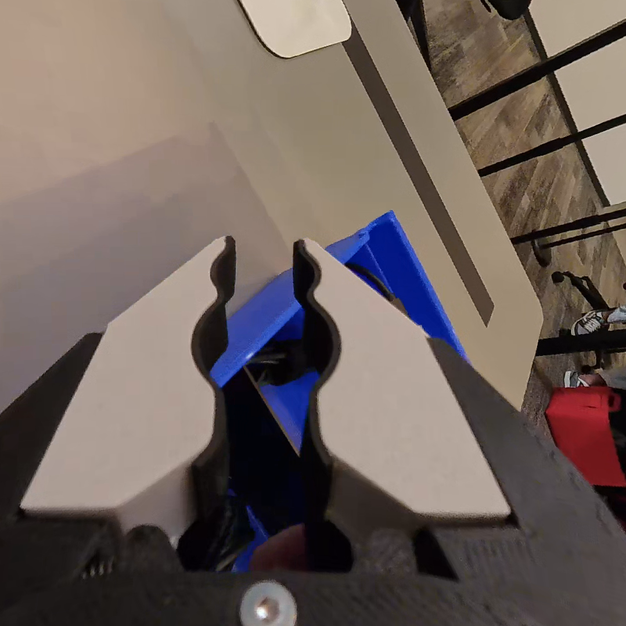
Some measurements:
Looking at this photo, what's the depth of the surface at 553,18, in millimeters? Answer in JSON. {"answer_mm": 3784}
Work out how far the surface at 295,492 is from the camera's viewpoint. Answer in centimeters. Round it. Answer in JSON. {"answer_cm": 26}
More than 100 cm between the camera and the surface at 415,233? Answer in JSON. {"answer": false}
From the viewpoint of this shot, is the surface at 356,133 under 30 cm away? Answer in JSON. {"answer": false}
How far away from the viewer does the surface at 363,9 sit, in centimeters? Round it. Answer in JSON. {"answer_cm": 54}
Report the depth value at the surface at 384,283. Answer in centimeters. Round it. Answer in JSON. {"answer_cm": 32}
